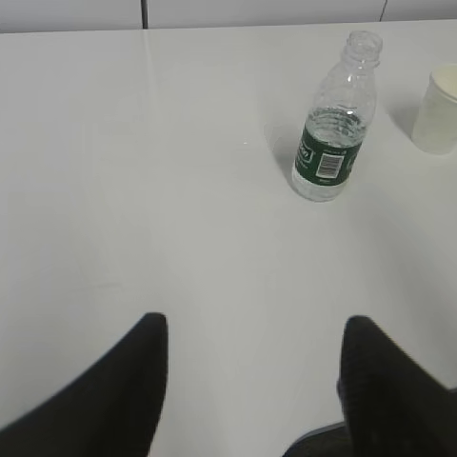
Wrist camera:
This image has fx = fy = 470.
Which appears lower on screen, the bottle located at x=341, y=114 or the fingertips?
The fingertips are lower in the frame.
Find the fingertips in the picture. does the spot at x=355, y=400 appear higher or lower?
The spot at x=355, y=400 is lower in the picture.
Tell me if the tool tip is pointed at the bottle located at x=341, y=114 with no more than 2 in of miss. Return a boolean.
false
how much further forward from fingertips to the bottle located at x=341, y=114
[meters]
0.310 m along the approach axis.
